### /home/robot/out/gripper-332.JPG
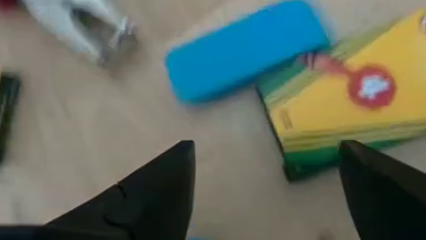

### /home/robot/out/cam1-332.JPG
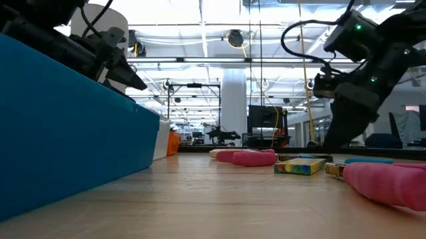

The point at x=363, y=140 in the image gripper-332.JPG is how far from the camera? Around 11.5 centimetres
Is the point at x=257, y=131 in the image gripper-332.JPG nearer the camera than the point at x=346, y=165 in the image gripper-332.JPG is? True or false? False
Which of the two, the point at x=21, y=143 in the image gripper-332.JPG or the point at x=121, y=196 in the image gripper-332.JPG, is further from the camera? The point at x=21, y=143 in the image gripper-332.JPG
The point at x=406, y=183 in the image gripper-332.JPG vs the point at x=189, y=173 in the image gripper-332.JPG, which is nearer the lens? The point at x=406, y=183 in the image gripper-332.JPG
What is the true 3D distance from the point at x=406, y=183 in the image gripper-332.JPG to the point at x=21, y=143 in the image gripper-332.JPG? Around 13.9 centimetres
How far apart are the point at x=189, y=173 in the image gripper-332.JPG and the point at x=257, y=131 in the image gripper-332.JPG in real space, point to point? Around 4.1 centimetres
